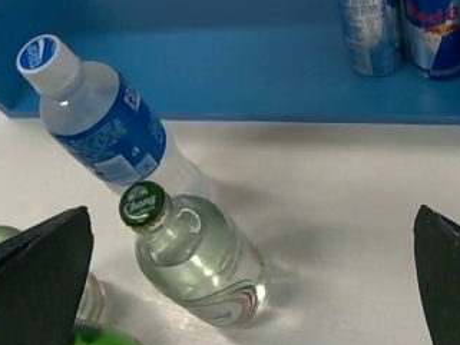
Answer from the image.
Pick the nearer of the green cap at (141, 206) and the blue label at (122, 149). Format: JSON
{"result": "green cap"}

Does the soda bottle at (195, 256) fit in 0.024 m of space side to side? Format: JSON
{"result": false}

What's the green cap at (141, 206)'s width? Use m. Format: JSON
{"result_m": 0.027}

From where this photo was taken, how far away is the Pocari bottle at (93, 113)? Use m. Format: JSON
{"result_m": 0.351}

